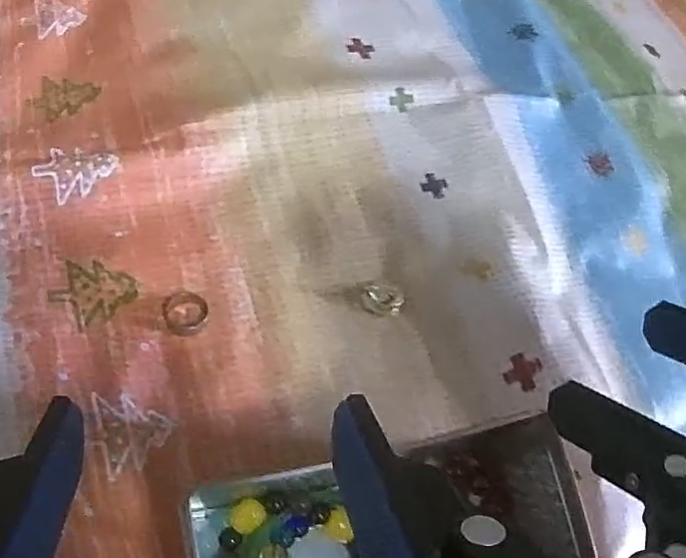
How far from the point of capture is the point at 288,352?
0.909ft

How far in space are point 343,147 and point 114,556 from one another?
0.782 ft

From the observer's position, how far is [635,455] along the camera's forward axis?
0.14m

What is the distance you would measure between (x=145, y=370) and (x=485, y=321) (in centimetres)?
16.7

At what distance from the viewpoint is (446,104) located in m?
0.36

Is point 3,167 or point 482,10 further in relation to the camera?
point 482,10

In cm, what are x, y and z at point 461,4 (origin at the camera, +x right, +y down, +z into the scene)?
(10.0, -20.9, 43.9)

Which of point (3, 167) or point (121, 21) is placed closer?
point (3, 167)

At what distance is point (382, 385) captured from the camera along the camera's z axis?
281 millimetres

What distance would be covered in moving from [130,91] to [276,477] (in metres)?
0.23

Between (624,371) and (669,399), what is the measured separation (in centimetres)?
3.8

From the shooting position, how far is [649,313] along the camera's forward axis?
194mm

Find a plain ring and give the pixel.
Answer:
(182, 314)

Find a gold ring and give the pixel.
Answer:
(376,295)

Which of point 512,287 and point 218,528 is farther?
point 512,287

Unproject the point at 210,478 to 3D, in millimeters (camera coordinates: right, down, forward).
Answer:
(-52, 83, 241)

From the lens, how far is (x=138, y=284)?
0.27 m

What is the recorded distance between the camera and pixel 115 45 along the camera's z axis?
331 millimetres

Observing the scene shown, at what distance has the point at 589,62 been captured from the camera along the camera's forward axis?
1.480 feet
